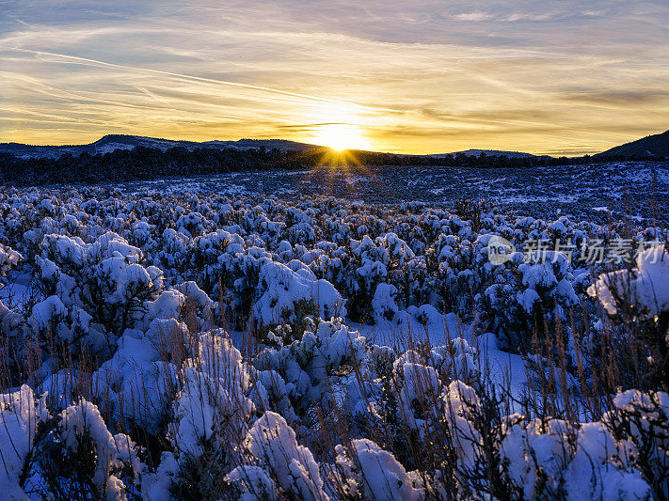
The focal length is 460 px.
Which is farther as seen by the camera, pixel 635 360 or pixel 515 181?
pixel 515 181

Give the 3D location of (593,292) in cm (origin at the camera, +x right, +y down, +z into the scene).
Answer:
(115, 19, 209)

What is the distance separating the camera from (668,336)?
2.01 meters

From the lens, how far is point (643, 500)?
157 centimetres

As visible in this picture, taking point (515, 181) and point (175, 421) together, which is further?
point (515, 181)

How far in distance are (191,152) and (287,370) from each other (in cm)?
5121

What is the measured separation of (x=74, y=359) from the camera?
449 cm

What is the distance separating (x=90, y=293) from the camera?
5.31 meters

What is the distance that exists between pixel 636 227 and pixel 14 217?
18296 mm

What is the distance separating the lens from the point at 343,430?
2.43 meters

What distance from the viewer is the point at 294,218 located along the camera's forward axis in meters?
16.3

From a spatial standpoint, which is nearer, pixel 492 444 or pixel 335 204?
pixel 492 444

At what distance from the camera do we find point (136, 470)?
102 inches

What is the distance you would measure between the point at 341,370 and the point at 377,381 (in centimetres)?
96

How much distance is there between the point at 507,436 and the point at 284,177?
3898 centimetres

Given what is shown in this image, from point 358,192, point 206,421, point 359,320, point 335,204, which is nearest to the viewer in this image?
point 206,421

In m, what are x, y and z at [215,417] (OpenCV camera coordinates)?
(-0.66, 0.93, 2.55)

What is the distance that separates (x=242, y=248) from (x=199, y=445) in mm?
5572

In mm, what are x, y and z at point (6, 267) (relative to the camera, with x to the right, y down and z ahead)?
(-3846, 197, 5294)

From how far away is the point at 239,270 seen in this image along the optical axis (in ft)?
23.2

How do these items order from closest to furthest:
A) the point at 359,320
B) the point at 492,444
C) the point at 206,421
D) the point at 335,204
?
the point at 492,444, the point at 206,421, the point at 359,320, the point at 335,204

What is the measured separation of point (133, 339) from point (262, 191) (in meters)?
29.0

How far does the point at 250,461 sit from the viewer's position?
7.56 feet
